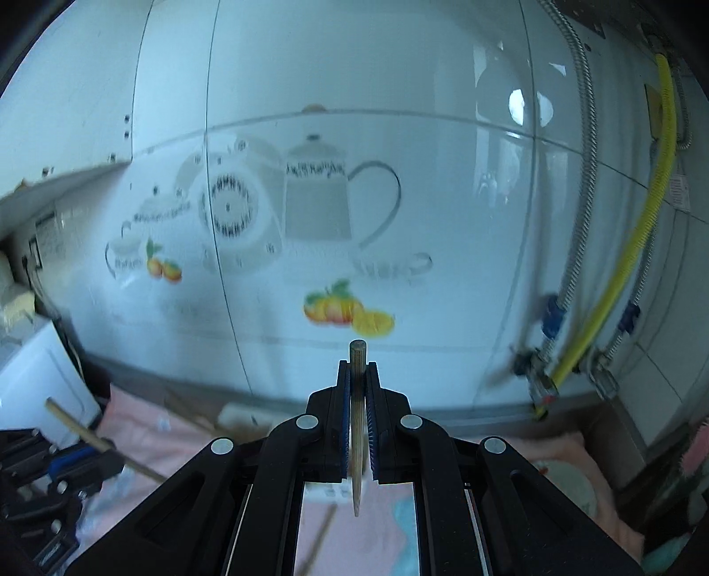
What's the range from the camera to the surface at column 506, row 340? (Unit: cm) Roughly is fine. That's 30 cm.
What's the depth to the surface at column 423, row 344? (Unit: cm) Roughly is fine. Close to 31 cm.
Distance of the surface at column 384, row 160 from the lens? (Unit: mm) Approximately 219 mm.
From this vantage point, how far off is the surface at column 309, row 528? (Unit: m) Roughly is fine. The camera is 0.28 m from the surface at column 309, row 528.
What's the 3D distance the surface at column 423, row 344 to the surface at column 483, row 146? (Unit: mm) It's about 224 mm.
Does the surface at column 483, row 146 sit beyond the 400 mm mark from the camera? No.
